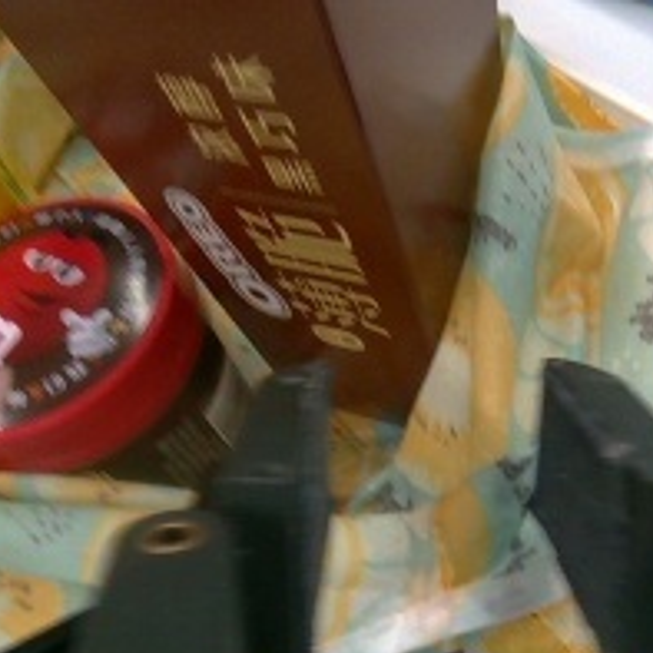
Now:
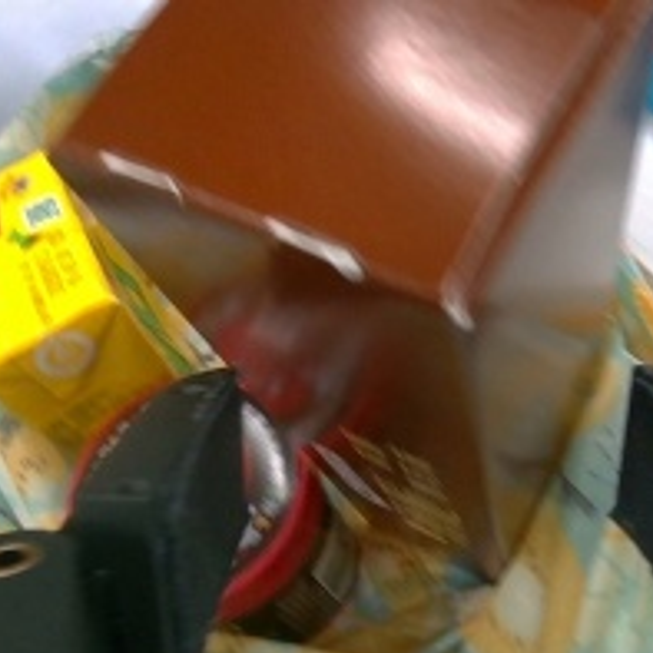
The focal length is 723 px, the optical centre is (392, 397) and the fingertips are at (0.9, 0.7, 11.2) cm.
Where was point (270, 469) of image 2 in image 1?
[129, 270]
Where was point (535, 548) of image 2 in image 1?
[458, 318]
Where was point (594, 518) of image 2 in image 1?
[515, 252]
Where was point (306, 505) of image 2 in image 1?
[171, 312]
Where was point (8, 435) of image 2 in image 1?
out of view
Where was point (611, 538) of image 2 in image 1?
[542, 295]
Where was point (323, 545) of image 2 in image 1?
[214, 387]
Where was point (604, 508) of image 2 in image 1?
[524, 241]
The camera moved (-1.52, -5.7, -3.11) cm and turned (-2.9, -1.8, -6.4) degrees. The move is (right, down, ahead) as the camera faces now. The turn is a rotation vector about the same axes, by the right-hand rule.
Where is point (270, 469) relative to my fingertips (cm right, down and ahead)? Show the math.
Same point in image 1: (129, 270)
Lens distortion: small
With the camera's turn undone = (129, 270) rotated by (2.9, 1.8, 6.4) degrees = (169, 206)
Shift in y = 206 - 469 = -263 px
Pixels from centre = 206 - 397 = -191 px
Depth = (focal length × move down - pixels from centre × move ahead) / shift = (723 × (-5.7) - (-191) × (-3.11)) / (-263) = (-4121.1 - 594.01) / (-263) = -4715.11 / (-263) = 17.9 cm
Right of the camera = (x - centre x) × depth / focal length = (270 - 392) × 17.9 / 723 = -3.0 cm
Down from the camera = (y - centre y) × depth / focal length = (469 - 397) × 17.9 / 723 = 1.8 cm
Offset = (right, down, depth) - fingertips = (-3.0, 1.8, 17.9) - (0.9, 0.7, 11.2) = (-3.9, 1.1, 6.7) cm
Would closing now pinch that exact spot? no
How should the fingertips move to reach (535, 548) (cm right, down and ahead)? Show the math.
Same point in image 1: (458, 318)
Lens distortion: small
With the camera's turn undone = (458, 318) rotated by (2.9, 1.8, 6.4) degrees = (492, 290)
Shift in y = 290 - 548 = -258 px
Pixels from centre = 290 - 397 = -107 px
Depth = (focal length × move down - pixels from centre × move ahead) / shift = (723 × (-5.7) - (-107) × (-3.11)) / (-258) = (-4121.1 - 332.77) / (-258) = -4453.87 / (-258) = 17.3 cm
Right of the camera = (x - centre x) × depth / focal length = (535 - 392) × 17.3 / 723 = 3.4 cm
Down from the camera = (y - centre y) × depth / focal length = (548 - 397) × 17.3 / 723 = 3.6 cm
Offset = (right, down, depth) - fingertips = (3.4, 3.6, 17.3) - (0.9, 0.7, 11.2) = (2.5, 2.9, 6.1) cm
Would closing now pinch that exact spot? no
